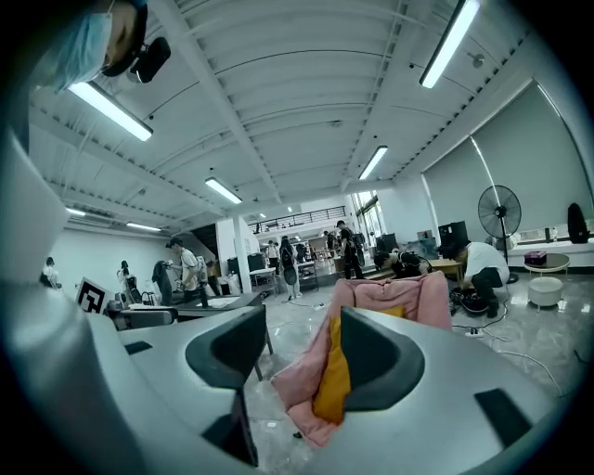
Q: For this image, determine the depth of the surface at (384, 126).
A: 1.86 metres
Q: Depth reading at the surface at (188, 178)?
A: 2.30 metres
Q: Is the surface at (355, 301) further back in the scene than the surface at (251, 173)? Return a boolean.
A: False
Q: Which is further into the scene, the surface at (173, 189) or the surface at (306, 192)?
A: The surface at (306, 192)
